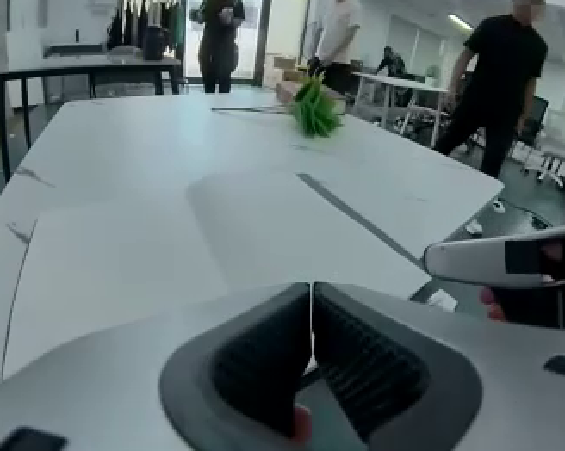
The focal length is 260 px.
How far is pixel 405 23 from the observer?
4678 mm

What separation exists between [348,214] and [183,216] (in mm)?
173

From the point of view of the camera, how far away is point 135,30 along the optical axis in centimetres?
295.9

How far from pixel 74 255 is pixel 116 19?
458.5 cm

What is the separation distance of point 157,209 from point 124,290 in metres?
0.101

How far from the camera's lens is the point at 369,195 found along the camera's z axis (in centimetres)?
32.3

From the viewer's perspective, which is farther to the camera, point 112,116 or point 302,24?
point 302,24

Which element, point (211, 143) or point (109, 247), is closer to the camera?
point (109, 247)

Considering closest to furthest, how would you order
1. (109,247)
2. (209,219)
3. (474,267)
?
1. (474,267)
2. (109,247)
3. (209,219)

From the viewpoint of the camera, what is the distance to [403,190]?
342 mm

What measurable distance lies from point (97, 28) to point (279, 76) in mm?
3229

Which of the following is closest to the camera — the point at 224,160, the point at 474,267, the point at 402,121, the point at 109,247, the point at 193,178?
the point at 474,267

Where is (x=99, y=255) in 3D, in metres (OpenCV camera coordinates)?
(-0.149, 0.031, 0.200)

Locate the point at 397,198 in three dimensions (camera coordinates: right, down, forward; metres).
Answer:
(0.149, -0.030, 0.321)

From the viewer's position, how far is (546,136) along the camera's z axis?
2.319m

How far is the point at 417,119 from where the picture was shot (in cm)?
335.4

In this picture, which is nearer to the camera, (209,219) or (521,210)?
(209,219)

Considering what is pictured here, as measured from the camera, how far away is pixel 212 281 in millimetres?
200

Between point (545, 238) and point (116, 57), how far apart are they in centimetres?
213.7

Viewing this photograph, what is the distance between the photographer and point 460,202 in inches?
12.89

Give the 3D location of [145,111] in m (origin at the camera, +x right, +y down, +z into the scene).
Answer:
(-0.312, -0.237, 0.512)

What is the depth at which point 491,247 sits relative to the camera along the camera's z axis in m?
0.140

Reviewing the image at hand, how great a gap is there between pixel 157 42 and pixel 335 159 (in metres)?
1.637
